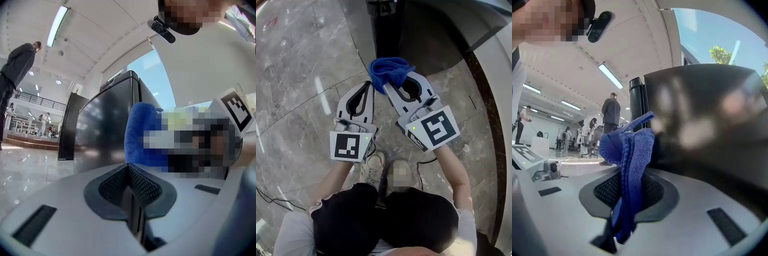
Input: is point column 586, row 101 more distant from the lens than the blue cloth at column 627, row 165
Reply YES or NO.
Output: YES.
Input: Say how far point column 580, row 82 is from the blue cloth at column 627, row 165. [m]
Output: ~3.82 meters.
Input: Order point column 597, row 61 and point column 668, row 92 by distance to the camera: which is closest?
Output: Point column 668, row 92.
Input: Tell me if point column 637, row 73 is nearer to the camera than 5.7 meters. Reply YES or NO.
Output: YES.
Input: Depth reading at point column 597, row 86? [m]
Output: ~2.76 meters.
Input: I'm wondering how far point column 597, row 86 is from point column 643, row 69. [m]
Output: ~2.10 meters.
